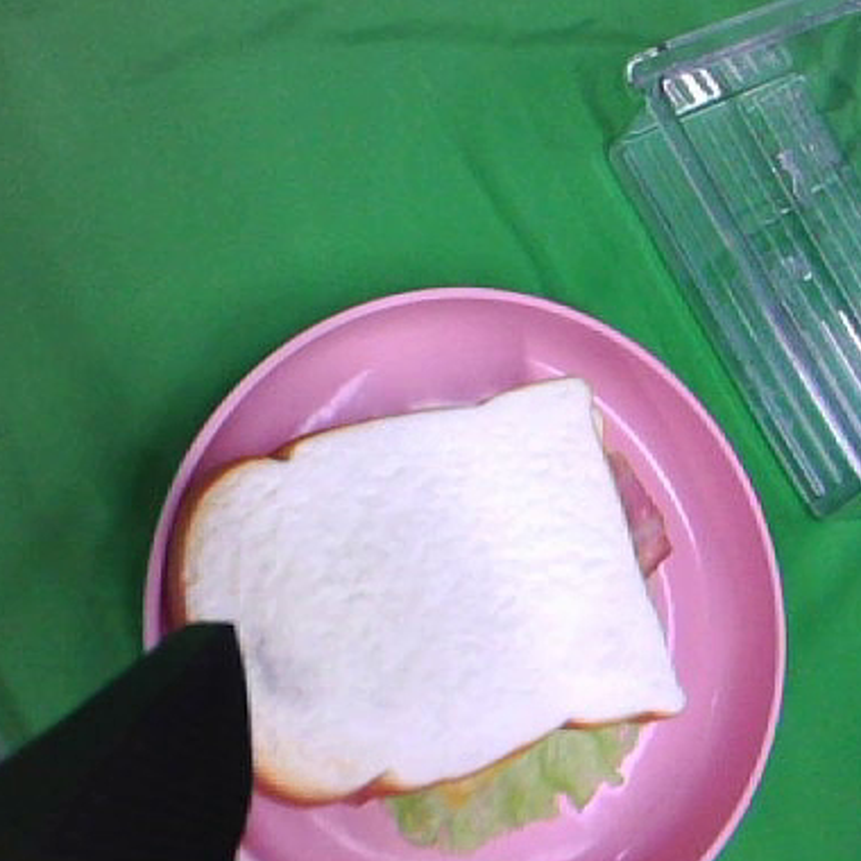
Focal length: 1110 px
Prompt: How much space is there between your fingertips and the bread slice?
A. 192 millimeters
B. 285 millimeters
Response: A

